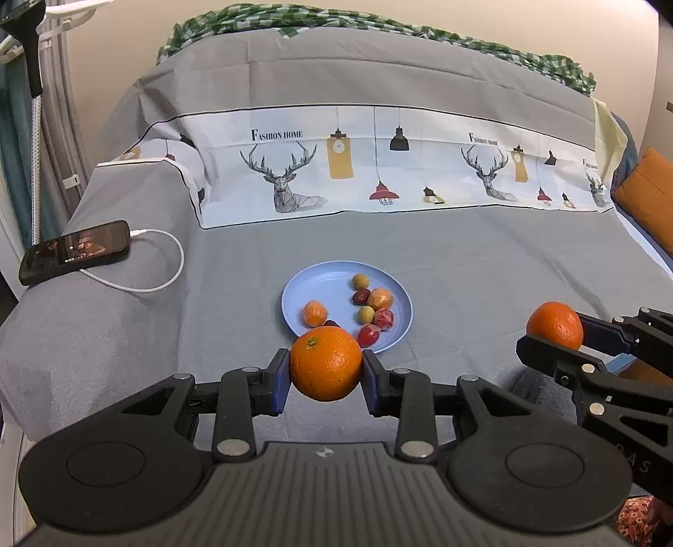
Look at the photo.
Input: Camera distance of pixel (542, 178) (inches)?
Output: 33.9 inches.
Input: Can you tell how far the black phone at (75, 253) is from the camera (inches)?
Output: Close to 11.2 inches.
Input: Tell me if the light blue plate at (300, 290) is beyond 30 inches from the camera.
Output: No.
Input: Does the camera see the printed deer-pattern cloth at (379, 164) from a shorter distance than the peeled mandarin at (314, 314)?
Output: No.
